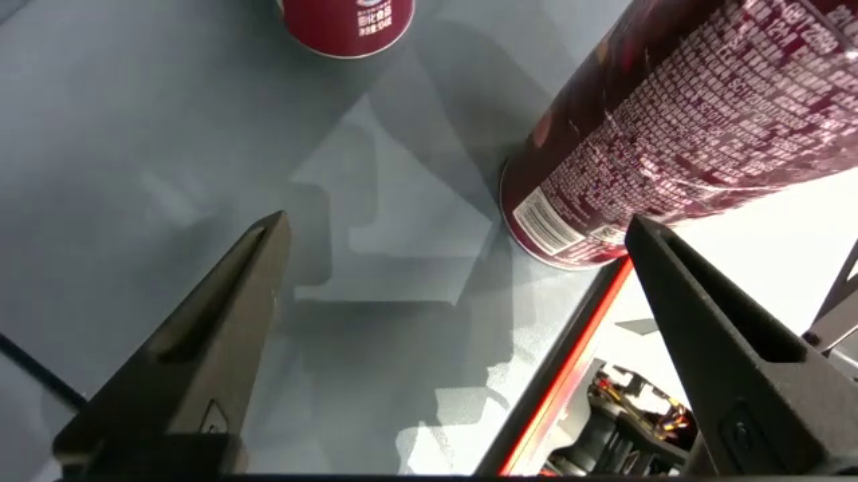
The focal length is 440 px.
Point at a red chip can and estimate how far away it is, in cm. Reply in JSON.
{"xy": [346, 28], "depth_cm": 18.8}
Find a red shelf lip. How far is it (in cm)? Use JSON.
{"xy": [577, 363], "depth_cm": 19.1}
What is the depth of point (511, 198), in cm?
18.9
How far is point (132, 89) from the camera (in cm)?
20.0
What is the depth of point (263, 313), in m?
0.106
